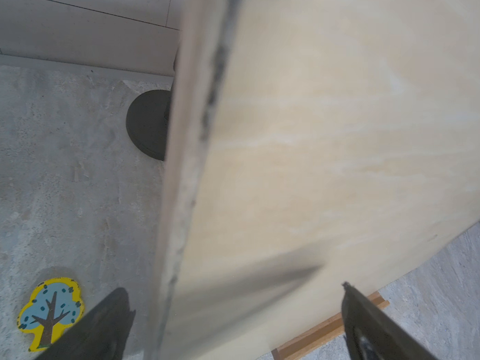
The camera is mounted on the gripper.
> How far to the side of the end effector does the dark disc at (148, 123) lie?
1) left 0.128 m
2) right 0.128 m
1)
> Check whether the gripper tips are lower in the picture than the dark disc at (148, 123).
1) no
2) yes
2)
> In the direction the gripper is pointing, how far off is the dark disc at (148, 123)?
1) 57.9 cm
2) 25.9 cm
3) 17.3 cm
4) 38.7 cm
2)
